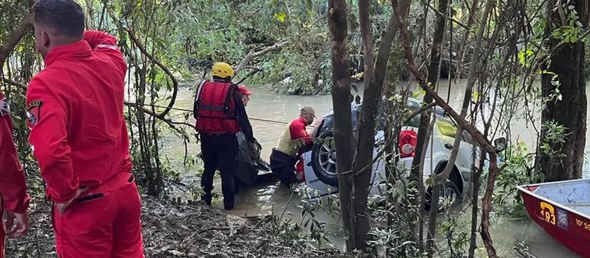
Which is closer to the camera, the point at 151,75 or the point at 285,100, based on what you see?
the point at 151,75

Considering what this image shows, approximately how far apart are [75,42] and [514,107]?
3195mm

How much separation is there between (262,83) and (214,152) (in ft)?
33.9

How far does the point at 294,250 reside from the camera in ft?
14.6

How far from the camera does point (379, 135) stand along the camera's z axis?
4496 mm

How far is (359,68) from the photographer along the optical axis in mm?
6758

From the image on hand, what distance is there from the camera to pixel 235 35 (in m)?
11.0

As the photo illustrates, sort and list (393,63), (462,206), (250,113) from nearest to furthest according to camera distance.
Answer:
(393,63) → (462,206) → (250,113)

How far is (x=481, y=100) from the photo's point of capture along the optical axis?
11.6 ft

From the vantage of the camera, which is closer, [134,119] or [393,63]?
[393,63]

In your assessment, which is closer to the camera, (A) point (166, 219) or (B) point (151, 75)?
(A) point (166, 219)

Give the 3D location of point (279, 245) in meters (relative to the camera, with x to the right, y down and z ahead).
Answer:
(-0.12, 0.92, 4.55)

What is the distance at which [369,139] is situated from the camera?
368 cm

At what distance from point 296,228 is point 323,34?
543 cm

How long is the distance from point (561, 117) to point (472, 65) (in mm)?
3662

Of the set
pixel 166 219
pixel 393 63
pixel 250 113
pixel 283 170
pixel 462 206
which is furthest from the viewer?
pixel 250 113

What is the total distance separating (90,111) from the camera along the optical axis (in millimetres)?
2484

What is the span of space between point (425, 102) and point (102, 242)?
2381 millimetres

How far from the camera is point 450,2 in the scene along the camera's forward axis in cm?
379

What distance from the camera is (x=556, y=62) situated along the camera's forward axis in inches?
255

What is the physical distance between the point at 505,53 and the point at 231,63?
28.2ft

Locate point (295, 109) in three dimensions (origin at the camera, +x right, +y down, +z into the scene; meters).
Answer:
(0.03, -0.57, 17.05)

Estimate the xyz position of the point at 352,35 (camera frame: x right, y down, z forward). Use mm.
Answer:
(640, -1037, 6406)
